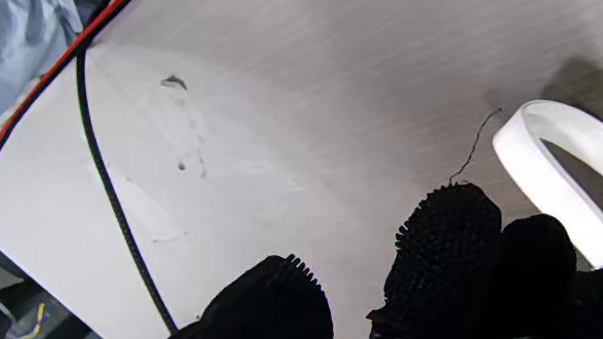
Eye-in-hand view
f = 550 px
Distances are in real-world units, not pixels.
d(point (568, 141), point (78, 188)): 18 in.
depth reading for point (391, 35): 10 in.
point (270, 16) distance from lens: 12 in.
depth at point (390, 27): 10 in.
point (568, 141) or point (78, 188) nearer camera: Point (568, 141).
3D distance between point (391, 35) and point (270, 16): 3 in.
point (380, 138) depth from viewpoint: 12 in.
